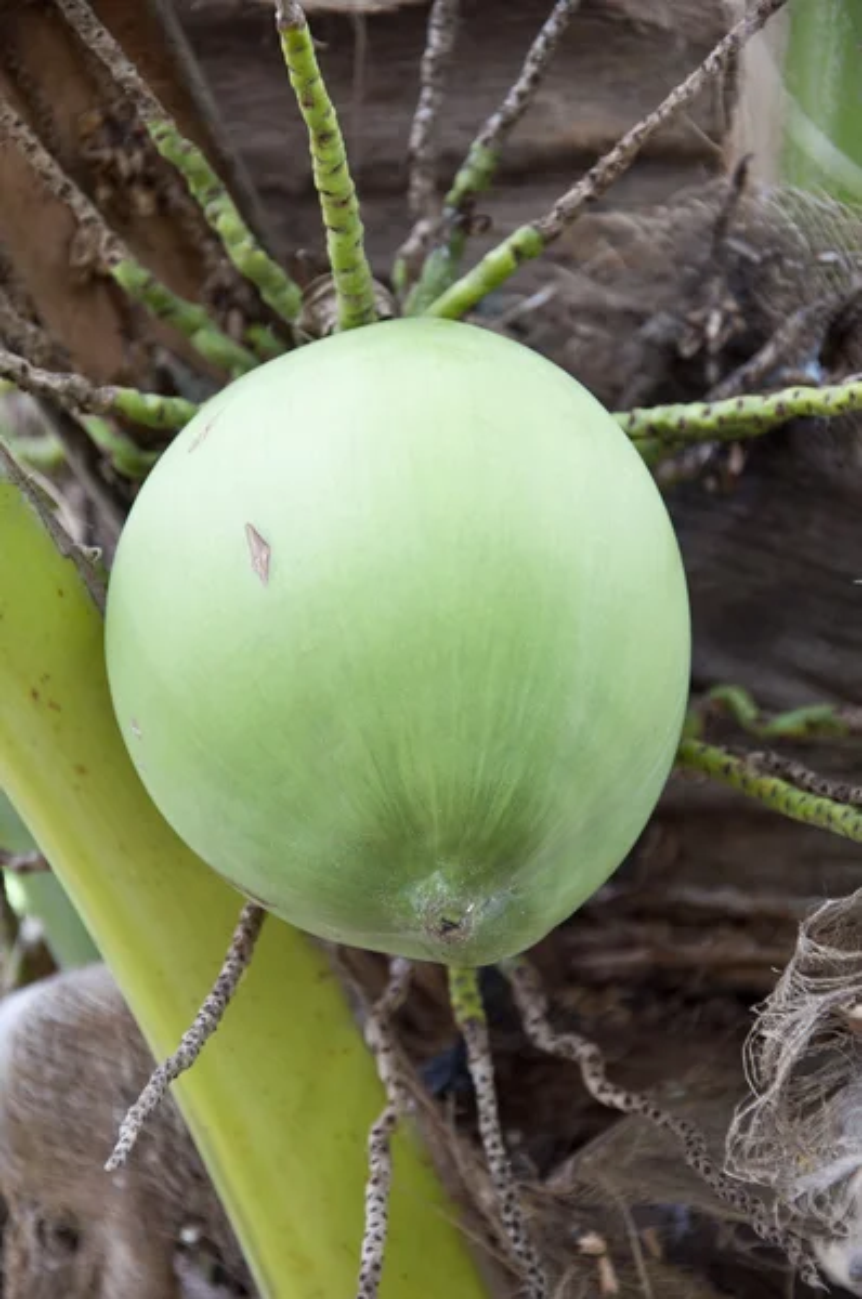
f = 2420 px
Q1. How far back from the lens is the spot at pixel (520, 187)? Round it.
A1. 106 centimetres.

Q2. How far back from the lens is the thin twig at (644, 1109)? Round it.
A2. 89 centimetres.

Q3. How far back from the lens is the green coconut at (406, 639)? Round it.
A3. 73 centimetres.

Q4. How far back from the lens is the spot at pixel (295, 797)? Round it.
A4. 74 centimetres.

Q5. How far back from the lens is the spot at pixel (295, 425)? Round it.
A5. 76 centimetres.

Q6. How far back from the lens is the spot at pixel (557, 412)? Round it.
A6. 78 centimetres.

